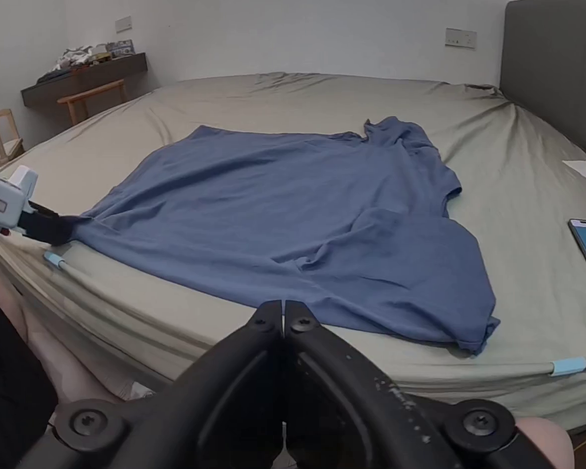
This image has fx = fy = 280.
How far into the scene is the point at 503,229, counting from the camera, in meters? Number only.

0.36

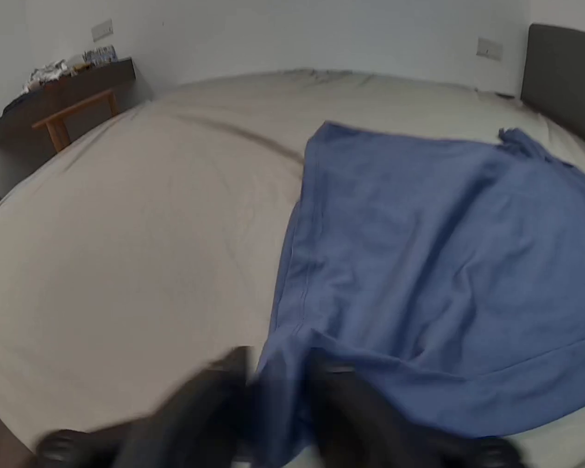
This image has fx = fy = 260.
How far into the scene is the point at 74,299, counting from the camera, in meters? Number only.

0.20

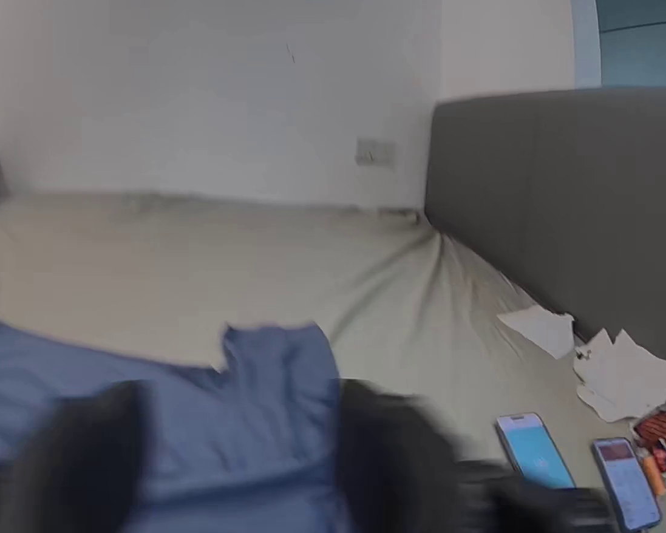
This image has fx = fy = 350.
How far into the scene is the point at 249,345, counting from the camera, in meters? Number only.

0.50

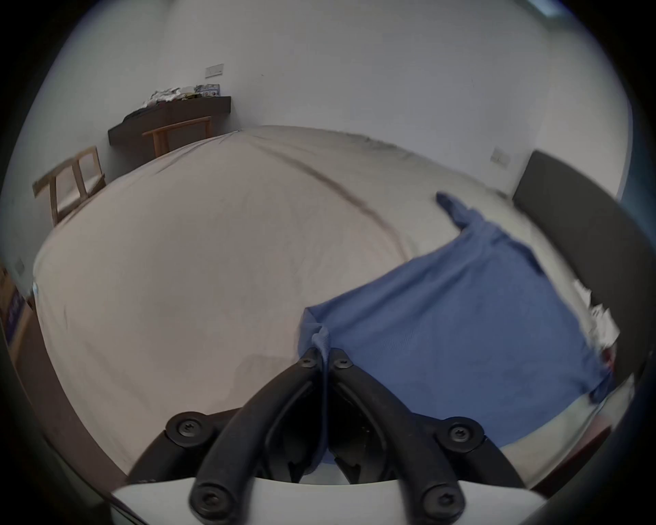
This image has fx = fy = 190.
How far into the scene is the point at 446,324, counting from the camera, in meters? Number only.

0.18

